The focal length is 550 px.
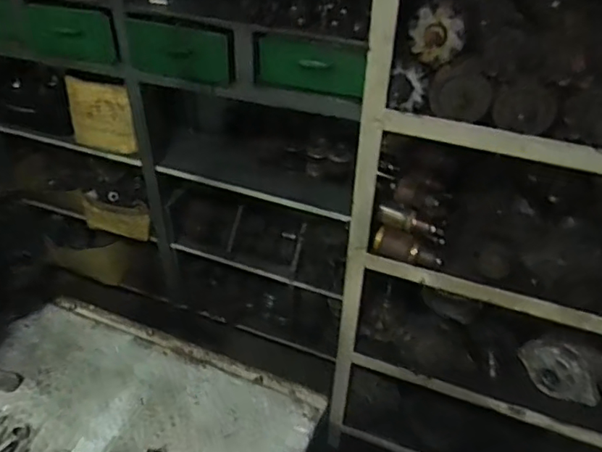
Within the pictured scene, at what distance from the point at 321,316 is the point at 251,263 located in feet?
0.887

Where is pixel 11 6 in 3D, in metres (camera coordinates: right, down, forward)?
(-0.738, -0.557, 1.396)

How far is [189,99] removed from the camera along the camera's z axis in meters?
1.610

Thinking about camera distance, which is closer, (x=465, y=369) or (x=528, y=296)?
(x=528, y=296)

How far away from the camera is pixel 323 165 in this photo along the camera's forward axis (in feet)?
4.868

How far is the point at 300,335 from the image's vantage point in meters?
1.813

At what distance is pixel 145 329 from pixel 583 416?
993 mm

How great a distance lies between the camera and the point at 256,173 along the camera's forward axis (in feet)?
5.228

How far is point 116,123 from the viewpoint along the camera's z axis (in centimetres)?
152.2

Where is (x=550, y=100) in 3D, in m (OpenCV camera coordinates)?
(0.363, -0.181, 0.838)

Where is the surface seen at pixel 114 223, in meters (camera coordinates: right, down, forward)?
(-0.601, -0.008, 1.731)

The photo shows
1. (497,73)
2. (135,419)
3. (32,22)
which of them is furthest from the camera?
(32,22)

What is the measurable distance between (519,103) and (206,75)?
70.2cm

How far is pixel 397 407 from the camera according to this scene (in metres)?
1.532

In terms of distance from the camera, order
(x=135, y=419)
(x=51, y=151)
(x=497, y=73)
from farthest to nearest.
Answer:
(x=51, y=151) > (x=497, y=73) > (x=135, y=419)

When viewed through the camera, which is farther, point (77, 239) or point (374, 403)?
point (77, 239)

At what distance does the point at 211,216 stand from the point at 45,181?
63.9 cm

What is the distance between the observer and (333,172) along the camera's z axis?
1463mm

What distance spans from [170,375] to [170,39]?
79.2cm

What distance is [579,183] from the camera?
3.674 feet

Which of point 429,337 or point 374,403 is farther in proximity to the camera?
point 374,403

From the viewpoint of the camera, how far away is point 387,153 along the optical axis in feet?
4.144

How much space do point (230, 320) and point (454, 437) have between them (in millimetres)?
800
